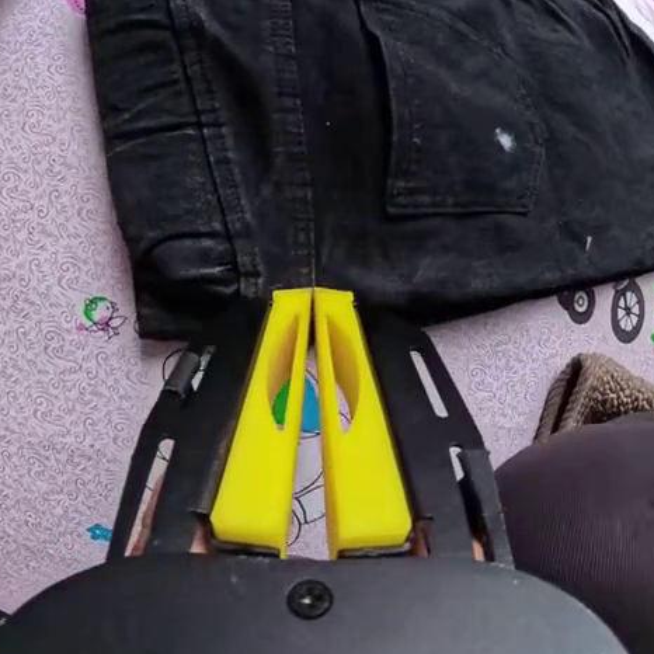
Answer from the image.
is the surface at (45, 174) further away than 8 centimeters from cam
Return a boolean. True
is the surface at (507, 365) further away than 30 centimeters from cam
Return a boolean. False
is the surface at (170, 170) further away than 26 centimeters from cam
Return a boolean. False
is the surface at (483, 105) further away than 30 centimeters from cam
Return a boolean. False
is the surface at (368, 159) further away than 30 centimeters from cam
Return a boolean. False
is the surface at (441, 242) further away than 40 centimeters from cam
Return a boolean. False
